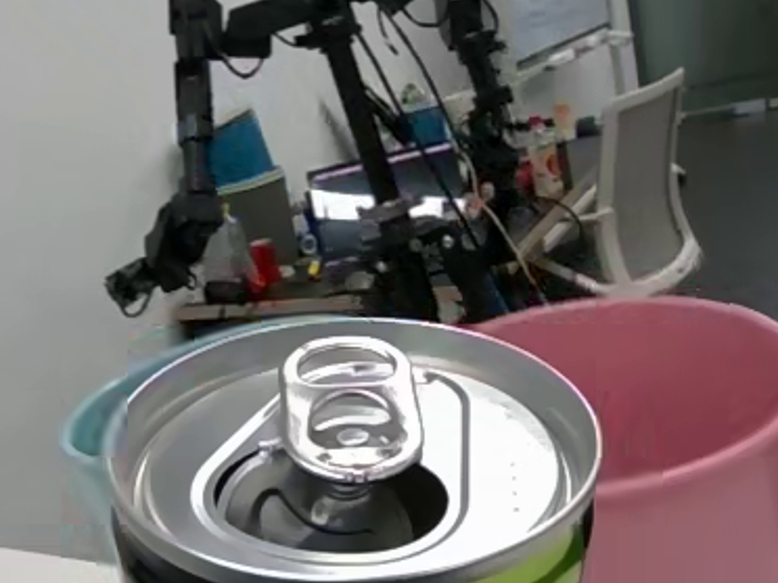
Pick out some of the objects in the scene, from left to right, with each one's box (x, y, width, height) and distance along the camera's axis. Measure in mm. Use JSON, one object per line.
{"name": "red can", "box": [251, 238, 31, 50], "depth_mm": 1924}
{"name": "white office chair", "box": [542, 69, 161, 230], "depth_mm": 2337}

